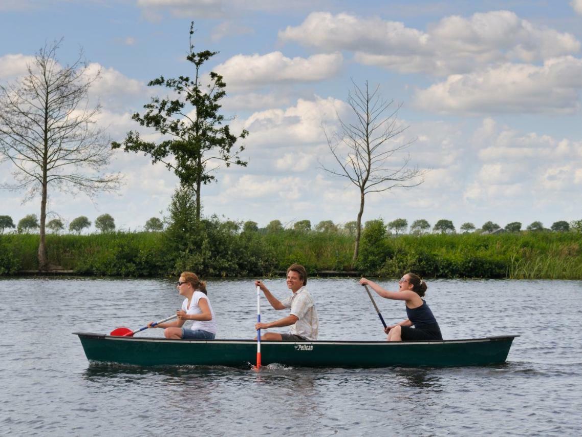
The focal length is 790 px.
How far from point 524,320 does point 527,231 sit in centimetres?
2305

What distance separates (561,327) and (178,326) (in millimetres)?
10924

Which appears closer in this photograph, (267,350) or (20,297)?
(267,350)

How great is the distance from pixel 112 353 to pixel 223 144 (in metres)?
28.0

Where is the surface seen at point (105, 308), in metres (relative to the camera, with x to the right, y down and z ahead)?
(-5.65, 2.73, 24.24)

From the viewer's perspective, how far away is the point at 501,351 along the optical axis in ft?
47.1

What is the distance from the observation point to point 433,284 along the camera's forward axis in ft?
111

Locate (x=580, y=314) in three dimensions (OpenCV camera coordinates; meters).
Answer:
(8.54, 2.83, 23.28)

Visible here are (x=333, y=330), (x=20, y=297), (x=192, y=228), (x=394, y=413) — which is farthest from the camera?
(x=192, y=228)

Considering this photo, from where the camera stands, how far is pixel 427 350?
45.5 feet

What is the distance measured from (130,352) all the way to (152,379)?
104 centimetres

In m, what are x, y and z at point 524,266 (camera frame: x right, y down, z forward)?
(11.32, 2.33, 38.28)

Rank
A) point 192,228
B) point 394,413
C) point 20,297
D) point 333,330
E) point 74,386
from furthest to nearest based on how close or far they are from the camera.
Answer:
1. point 192,228
2. point 20,297
3. point 333,330
4. point 74,386
5. point 394,413

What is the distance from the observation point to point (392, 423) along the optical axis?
10.3 meters

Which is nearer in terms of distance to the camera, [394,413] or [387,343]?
[394,413]

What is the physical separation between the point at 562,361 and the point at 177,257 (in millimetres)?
23992

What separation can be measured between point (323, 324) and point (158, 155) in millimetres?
23301

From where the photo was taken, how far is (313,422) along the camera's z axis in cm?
1036

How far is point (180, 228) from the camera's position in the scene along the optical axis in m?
36.9

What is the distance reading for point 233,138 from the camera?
41.7 meters

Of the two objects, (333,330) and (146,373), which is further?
(333,330)

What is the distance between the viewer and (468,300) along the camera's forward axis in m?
27.0

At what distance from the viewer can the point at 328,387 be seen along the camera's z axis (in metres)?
12.6
